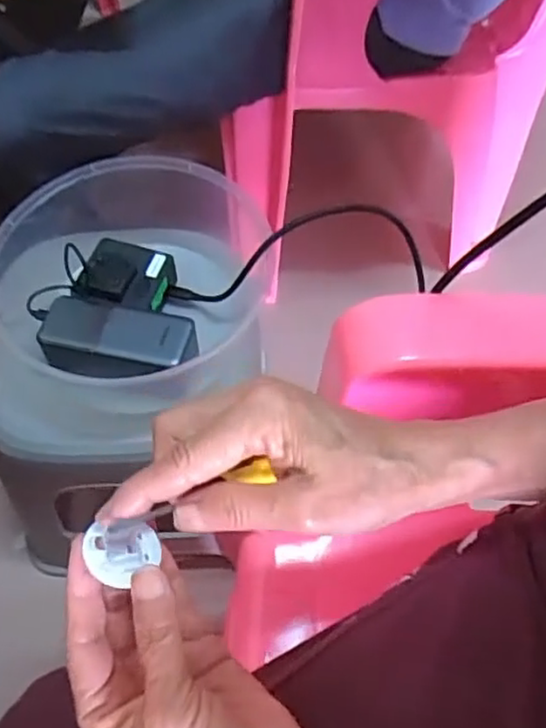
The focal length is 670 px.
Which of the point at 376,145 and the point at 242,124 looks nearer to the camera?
the point at 242,124

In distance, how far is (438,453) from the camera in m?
0.277

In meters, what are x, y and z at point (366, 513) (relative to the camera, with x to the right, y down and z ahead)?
(0.036, 0.059, 0.262)

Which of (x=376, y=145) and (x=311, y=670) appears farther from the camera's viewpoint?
(x=376, y=145)

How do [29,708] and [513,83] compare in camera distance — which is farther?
[513,83]

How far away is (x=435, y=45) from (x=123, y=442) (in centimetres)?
54.6

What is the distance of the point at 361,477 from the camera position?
26.0cm

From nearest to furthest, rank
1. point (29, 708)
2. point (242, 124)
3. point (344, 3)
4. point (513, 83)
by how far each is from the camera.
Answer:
point (29, 708) → point (344, 3) → point (242, 124) → point (513, 83)

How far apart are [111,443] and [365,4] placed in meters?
0.478

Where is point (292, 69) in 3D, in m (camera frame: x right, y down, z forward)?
(0.016, -0.304, 0.727)

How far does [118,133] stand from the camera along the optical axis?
0.675 m

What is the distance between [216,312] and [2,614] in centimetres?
47.8

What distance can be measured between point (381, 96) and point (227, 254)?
0.942 ft

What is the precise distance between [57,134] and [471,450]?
532 mm

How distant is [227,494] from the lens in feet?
0.874

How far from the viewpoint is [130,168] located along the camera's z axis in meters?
0.609

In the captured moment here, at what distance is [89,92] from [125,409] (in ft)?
1.014

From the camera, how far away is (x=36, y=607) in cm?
80.0

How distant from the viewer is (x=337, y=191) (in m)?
1.052

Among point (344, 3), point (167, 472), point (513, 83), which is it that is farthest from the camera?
point (513, 83)

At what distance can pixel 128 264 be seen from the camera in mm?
601

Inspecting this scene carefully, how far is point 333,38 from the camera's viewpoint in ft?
2.303

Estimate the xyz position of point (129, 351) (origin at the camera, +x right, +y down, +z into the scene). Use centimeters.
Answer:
(-12.1, -0.9, 54.7)
